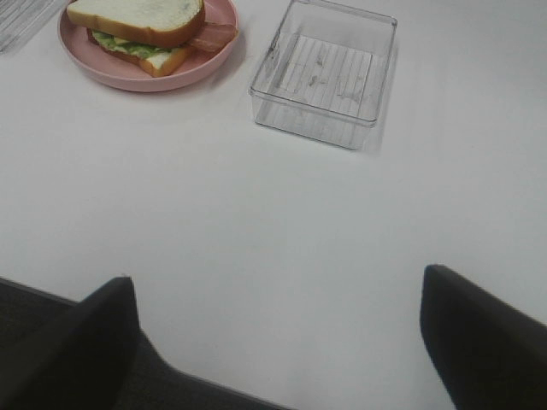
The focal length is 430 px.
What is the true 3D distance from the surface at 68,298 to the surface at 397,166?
0.332 m
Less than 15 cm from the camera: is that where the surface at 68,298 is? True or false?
False
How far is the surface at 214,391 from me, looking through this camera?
0.316 m
